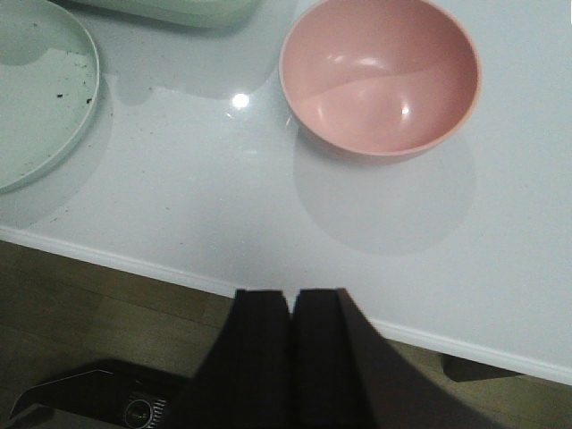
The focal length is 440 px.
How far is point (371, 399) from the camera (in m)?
0.07
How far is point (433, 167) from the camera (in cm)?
33.6
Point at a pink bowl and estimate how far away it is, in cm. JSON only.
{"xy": [380, 75], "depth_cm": 34.8}
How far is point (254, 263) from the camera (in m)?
0.31
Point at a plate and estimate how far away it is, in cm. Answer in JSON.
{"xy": [48, 53], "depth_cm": 36.6}
